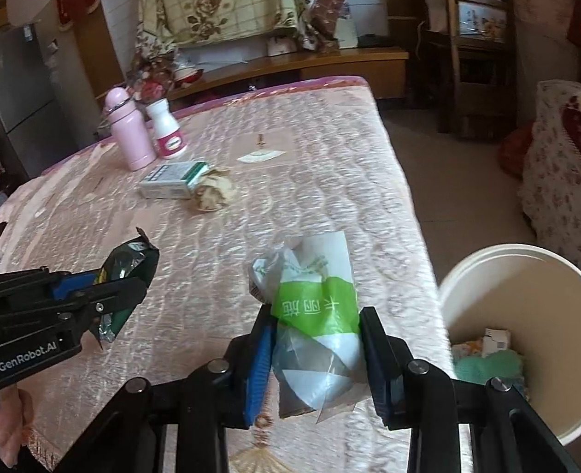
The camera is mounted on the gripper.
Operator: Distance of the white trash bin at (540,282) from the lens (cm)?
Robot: 27.7 cm.
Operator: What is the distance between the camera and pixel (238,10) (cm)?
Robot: 116.8 cm.
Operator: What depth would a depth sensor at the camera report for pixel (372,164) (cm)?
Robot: 32.5 cm.
